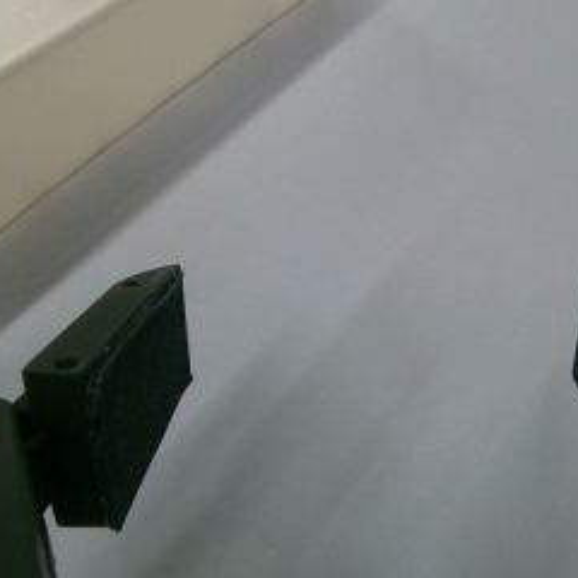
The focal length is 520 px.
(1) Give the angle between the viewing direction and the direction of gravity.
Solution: around 26 deg
